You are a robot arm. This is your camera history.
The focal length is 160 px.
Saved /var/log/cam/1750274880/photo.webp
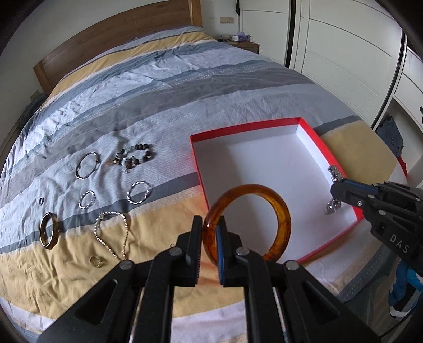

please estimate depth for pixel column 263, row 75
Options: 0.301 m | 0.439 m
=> 0.439 m
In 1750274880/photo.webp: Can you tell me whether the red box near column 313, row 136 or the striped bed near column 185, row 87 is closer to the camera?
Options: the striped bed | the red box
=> the red box
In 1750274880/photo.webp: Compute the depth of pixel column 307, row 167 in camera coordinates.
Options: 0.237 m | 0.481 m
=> 0.237 m
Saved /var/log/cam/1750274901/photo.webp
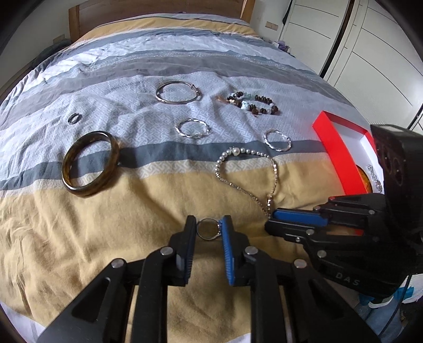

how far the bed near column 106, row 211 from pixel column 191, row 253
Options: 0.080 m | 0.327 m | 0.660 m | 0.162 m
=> 0.080 m
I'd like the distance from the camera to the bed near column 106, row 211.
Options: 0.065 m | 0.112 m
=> 0.112 m
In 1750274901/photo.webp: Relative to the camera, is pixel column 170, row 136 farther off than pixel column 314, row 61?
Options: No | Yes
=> No
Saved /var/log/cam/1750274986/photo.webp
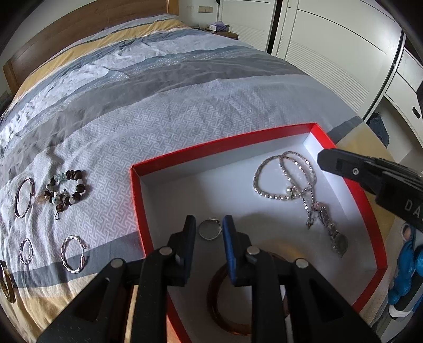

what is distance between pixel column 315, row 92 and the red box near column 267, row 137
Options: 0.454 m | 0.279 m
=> 0.279 m
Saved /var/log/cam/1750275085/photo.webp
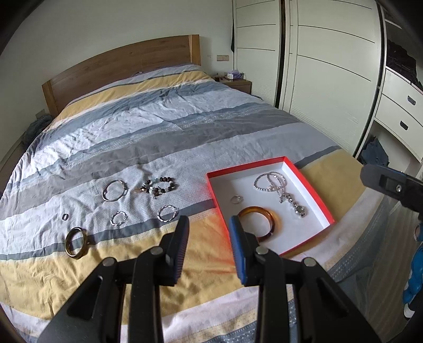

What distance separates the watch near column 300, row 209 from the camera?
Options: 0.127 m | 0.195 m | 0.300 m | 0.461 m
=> 0.300 m
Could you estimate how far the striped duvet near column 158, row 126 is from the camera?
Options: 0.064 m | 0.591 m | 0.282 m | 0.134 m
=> 0.591 m
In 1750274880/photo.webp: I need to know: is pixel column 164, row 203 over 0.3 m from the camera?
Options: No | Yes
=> No
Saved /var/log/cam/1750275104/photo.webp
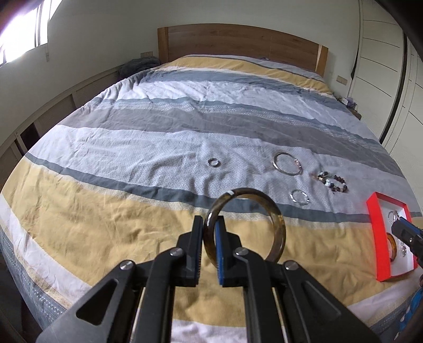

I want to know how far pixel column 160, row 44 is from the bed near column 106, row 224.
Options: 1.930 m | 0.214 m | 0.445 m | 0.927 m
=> 1.930 m
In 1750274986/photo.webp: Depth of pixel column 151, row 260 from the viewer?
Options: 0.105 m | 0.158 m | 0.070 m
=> 0.070 m
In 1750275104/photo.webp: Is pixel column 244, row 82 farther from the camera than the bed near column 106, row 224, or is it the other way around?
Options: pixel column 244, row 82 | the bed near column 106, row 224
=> pixel column 244, row 82
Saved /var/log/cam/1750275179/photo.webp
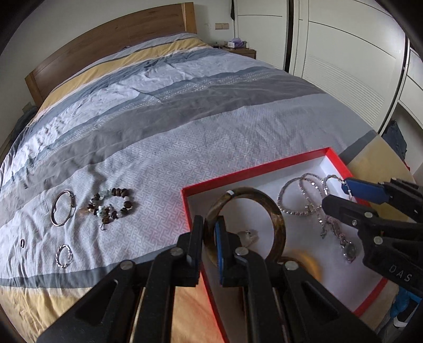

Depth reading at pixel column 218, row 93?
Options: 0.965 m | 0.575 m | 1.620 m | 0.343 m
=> 0.343 m
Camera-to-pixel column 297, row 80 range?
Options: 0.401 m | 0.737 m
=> 0.401 m
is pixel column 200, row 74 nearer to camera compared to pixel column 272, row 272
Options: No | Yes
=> No
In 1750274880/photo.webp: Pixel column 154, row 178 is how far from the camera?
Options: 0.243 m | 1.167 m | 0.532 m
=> 0.243 m
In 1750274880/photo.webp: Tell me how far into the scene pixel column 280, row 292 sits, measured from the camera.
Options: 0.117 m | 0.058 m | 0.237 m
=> 0.058 m
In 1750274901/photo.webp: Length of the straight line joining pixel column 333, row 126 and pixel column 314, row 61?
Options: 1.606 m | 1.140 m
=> 1.606 m
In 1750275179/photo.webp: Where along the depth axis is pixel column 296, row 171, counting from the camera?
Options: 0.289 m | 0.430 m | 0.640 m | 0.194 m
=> 0.194 m
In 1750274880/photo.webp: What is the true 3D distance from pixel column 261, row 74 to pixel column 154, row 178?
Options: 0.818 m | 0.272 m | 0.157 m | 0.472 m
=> 0.472 m
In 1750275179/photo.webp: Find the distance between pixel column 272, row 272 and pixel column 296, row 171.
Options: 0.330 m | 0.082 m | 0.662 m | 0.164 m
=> 0.164 m
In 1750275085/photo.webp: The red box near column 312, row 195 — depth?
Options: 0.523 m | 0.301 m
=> 0.301 m
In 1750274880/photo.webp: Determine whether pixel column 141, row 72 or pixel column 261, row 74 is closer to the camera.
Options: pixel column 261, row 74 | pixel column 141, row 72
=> pixel column 261, row 74
